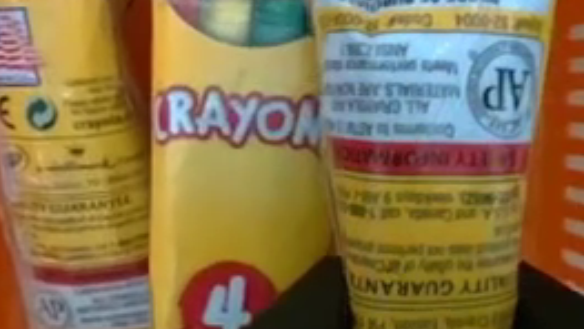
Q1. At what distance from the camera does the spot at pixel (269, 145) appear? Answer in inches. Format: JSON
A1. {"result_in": 4.2}

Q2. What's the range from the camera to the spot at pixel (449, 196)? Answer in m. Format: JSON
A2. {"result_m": 0.078}

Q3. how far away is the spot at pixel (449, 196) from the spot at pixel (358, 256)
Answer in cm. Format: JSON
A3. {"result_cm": 1.3}

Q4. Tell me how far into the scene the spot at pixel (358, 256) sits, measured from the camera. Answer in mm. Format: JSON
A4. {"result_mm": 82}

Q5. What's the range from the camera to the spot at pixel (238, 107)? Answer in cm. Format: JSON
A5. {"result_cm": 10.7}

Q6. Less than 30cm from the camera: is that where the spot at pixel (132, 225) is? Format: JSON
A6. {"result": true}

